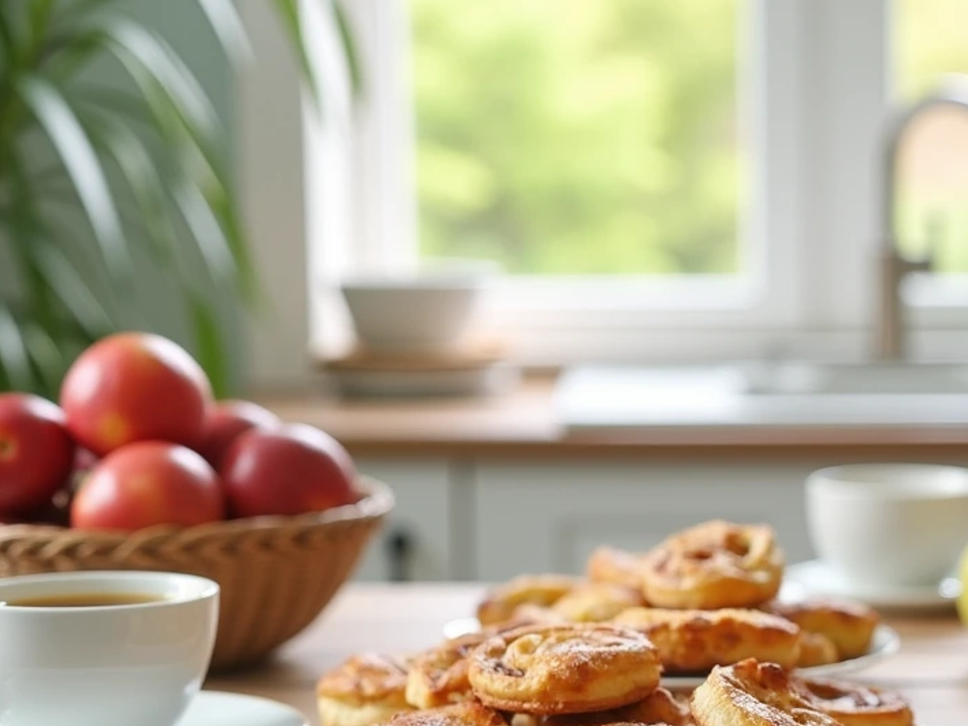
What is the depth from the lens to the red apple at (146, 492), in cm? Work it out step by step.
Edge pixels: (70, 504), (223, 492)
Real size across the view ≈ 10.4 cm
Size in the image = √((223 - 70)² + (504 - 492)²) = 153 px
Focal length ≈ 2040 px
Depth = focal length · real size / size in the image = 2040 · 10.4 / 153 = 138.7 cm
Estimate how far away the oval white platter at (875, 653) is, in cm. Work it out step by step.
Edge pixels: (445, 639), (900, 647)
Real size across the view ≈ 30.6 cm
Size in the image = √((900 - 445)² + (647 - 639)²) = 455 px
Depth = focal length · real size / size in the image = 2040 · 30.6 / 455 = 137.2 cm
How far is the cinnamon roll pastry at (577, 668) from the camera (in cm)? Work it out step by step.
Edge pixels: (468, 676), (662, 664)
Real size across the view ≈ 10.2 cm
Size in the image = √((662 - 468)² + (676 - 664)²) = 194 px
Depth = focal length · real size / size in the image = 2040 · 10.2 / 194 = 107.3 cm
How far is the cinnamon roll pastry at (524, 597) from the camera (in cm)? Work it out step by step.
Edge pixels: (476, 618), (577, 578)
Real size across the view ≈ 7.6 cm
Size in the image = √((577 - 476)² + (618 - 578)²) = 109 px
Depth = focal length · real size / size in the image = 2040 · 7.6 / 109 = 142.2 cm
